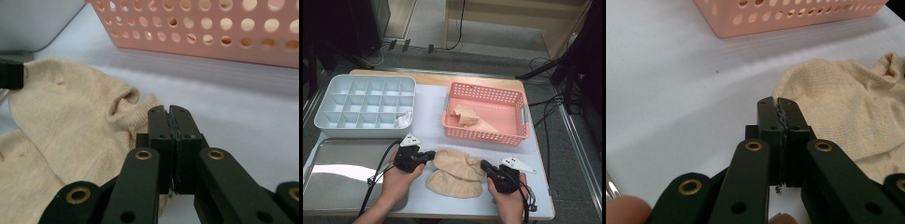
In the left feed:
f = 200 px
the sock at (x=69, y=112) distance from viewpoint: 17 centimeters
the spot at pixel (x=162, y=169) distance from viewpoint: 8 centimeters
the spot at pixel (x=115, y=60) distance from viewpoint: 23 centimeters
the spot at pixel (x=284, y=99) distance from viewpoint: 14 centimeters
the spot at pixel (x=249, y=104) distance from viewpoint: 15 centimeters
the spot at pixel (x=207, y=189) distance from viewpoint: 7 centimeters
